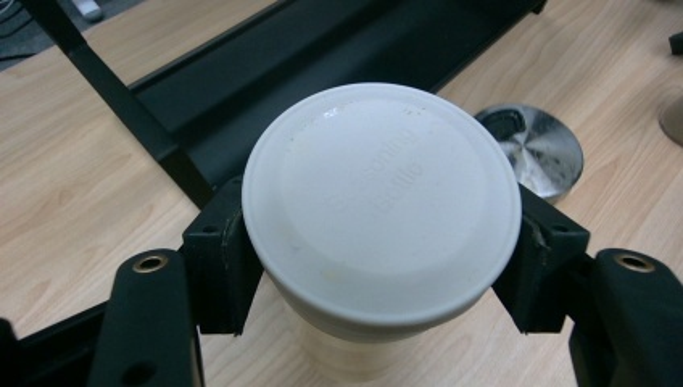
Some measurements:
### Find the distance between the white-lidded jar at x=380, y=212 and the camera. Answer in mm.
~78 mm.

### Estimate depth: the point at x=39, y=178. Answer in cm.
~30.0 cm.

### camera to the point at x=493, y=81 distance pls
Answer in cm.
~33.8 cm.

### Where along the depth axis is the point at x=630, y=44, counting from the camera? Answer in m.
~0.365 m.

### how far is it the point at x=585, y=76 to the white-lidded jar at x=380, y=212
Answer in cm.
~37.3 cm.

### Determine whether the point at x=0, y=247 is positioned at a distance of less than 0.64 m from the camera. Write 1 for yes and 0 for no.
1

